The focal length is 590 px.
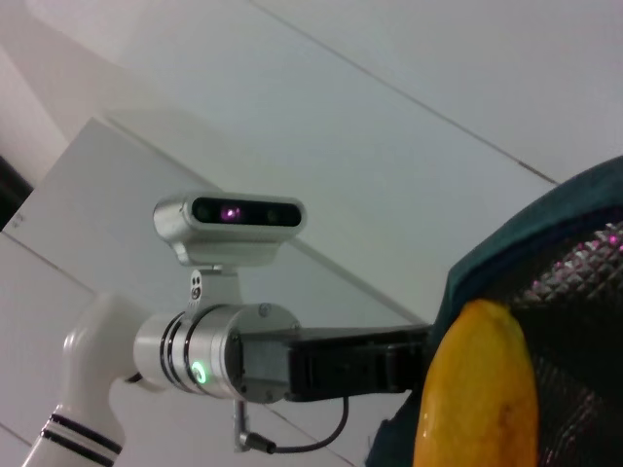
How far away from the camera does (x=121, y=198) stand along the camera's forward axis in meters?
1.306

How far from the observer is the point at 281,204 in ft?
1.390

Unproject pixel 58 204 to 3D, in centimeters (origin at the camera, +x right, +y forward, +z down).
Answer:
(-57.4, 131.7, -6.8)

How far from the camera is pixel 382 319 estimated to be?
1.287 metres

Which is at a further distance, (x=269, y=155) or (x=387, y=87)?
(x=269, y=155)

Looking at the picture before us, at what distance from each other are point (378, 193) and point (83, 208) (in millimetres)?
749

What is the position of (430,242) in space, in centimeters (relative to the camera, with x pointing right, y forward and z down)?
(17.6, 92.0, 1.2)

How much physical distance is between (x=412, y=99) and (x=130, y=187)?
0.845 metres

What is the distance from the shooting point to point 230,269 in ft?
1.377

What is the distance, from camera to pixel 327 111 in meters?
0.758

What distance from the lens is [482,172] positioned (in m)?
0.682

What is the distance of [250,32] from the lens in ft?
2.307

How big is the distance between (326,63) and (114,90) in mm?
620

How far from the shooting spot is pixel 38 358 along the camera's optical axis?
1.311 m

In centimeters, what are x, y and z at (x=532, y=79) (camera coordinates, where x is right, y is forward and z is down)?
(18.7, 51.7, -13.6)

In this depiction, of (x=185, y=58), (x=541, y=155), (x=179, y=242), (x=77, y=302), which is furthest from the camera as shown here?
(x=77, y=302)

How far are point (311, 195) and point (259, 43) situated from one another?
0.351 metres

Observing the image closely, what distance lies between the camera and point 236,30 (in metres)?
0.717

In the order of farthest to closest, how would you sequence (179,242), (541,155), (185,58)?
1. (185,58)
2. (541,155)
3. (179,242)

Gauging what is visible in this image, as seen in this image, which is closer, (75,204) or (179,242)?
(179,242)

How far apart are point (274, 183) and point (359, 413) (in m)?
0.560

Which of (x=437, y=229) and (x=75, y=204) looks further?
(x=75, y=204)

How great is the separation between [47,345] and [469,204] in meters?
1.003
